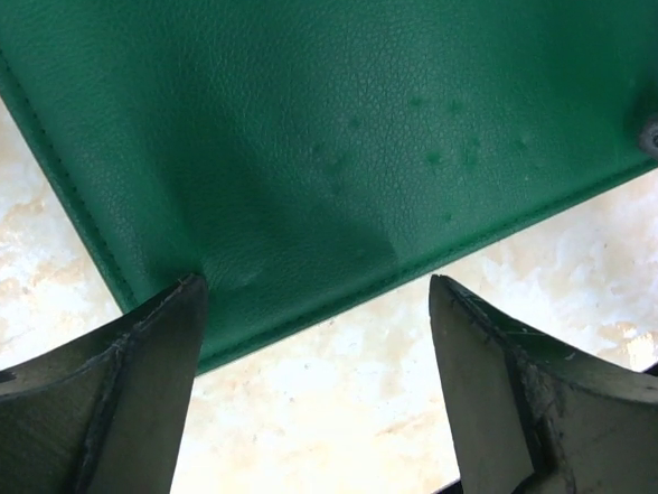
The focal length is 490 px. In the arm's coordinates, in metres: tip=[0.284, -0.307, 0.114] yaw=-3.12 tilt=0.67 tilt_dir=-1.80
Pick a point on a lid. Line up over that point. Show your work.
Lid: pixel (337, 124)
Going straight down, the gripper lands at: (313, 284)
Error right in the picture ≈ 0.006 m
Error up in the picture ≈ 0.049 m
Picture right, in the arm's axes = (cos(yaw), sin(yaw)) = (cos(-3.12), sin(-3.12)) = (-1.000, -0.022)
Picture up, in the arm's axes = (-sin(yaw), cos(yaw)) = (0.022, -1.000)
Move = error right * picture right + error up * picture up = 0.006 * (-1.000, -0.022) + 0.049 * (0.022, -1.000) = (-0.005, -0.049) m
Goal = tip + move = (0.284, -0.307) + (-0.005, -0.049) = (0.279, -0.356) m
Distance to move = sqrt((-0.005)^2 + (-0.049)^2) = 0.049 m
Lined up to begin with (within 0.02 m)? 0.049 >= 0.02, so no
